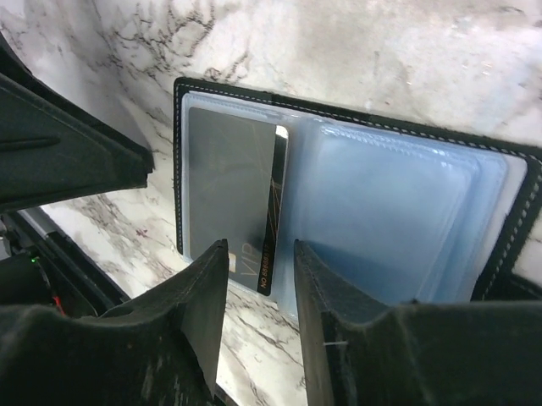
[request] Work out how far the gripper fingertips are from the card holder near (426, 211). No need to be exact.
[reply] 0.07 m.
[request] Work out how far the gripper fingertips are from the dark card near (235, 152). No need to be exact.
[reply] 0.04 m.
